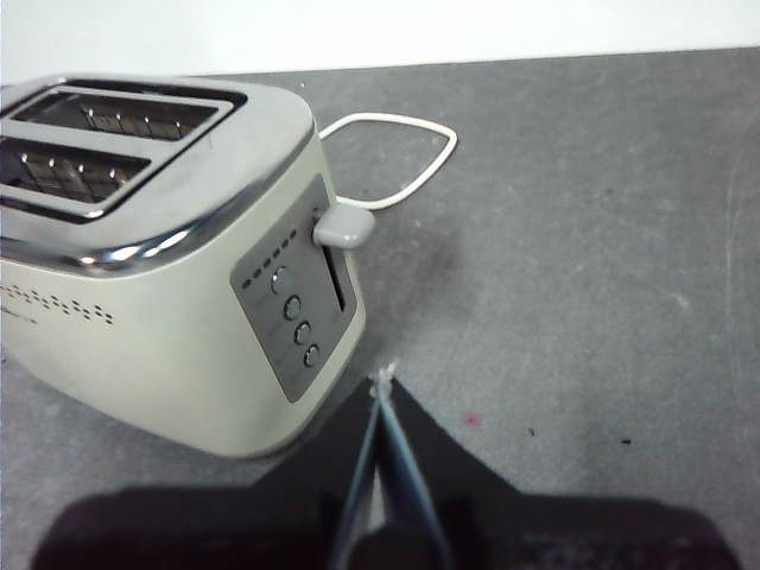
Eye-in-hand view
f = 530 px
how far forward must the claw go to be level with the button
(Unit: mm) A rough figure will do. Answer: 135 mm.
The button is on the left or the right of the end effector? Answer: Left.
